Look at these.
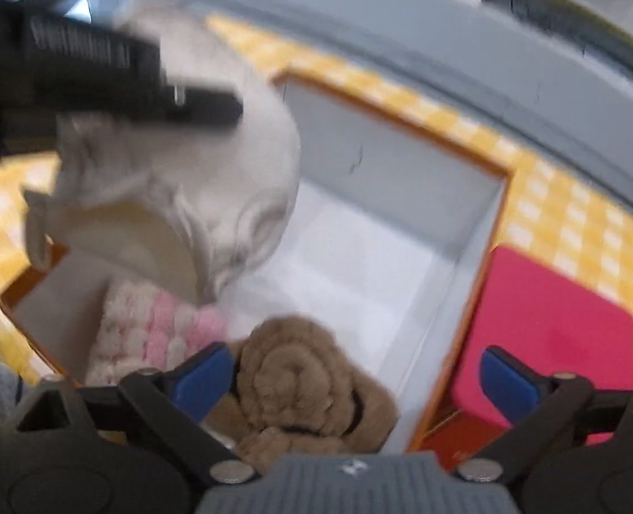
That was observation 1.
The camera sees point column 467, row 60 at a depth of 149.7 centimetres.
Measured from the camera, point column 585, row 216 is 46.1 centimetres away.
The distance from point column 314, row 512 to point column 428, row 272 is 32.3 centimetres.
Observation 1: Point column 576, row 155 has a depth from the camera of 133.8 centimetres.
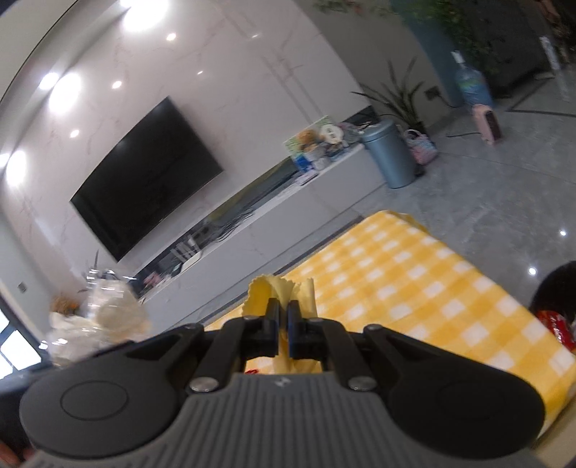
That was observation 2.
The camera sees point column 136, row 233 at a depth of 183.9 centimetres.
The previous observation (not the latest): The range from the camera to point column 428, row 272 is 35.6 centimetres.
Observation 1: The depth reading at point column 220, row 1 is 173.3 centimetres.
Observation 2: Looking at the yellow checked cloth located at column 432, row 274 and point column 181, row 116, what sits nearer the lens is the yellow checked cloth located at column 432, row 274.
